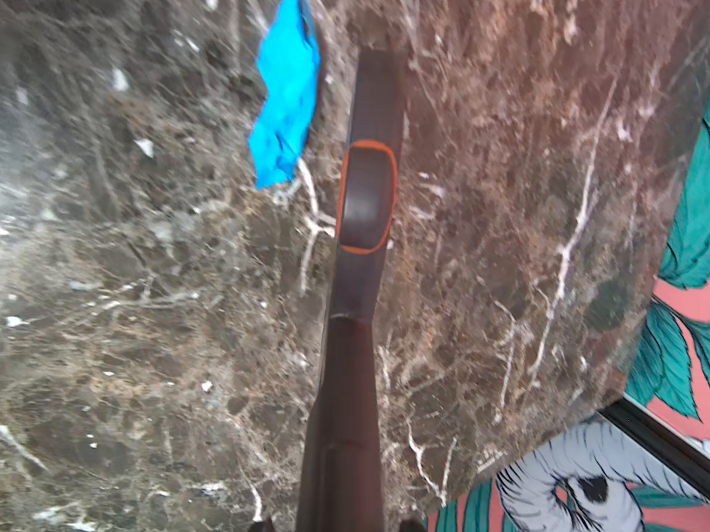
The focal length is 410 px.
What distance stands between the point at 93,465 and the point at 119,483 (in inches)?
1.01

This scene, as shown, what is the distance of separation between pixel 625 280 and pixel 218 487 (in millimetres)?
449

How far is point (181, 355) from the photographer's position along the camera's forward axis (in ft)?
0.848

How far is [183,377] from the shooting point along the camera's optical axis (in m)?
0.265

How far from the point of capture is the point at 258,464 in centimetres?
32.6

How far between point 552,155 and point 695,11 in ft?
0.468

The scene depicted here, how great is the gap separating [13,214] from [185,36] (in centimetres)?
11.4

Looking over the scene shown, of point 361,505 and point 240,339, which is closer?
point 361,505

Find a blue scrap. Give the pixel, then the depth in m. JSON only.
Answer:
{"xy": [285, 97], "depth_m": 0.230}

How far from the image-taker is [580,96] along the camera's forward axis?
1.077ft

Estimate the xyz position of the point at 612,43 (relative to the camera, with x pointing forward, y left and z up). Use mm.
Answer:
(322, -180, 145)

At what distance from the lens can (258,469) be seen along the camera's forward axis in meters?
0.327

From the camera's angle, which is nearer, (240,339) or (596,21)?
(240,339)

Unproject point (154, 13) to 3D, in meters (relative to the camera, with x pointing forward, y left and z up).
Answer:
(0.191, 0.091, 0.105)

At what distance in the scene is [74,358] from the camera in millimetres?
228

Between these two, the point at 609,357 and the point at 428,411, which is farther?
the point at 609,357

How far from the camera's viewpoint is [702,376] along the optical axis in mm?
523

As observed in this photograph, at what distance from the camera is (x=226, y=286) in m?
0.255

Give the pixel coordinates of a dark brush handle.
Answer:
(362, 206)
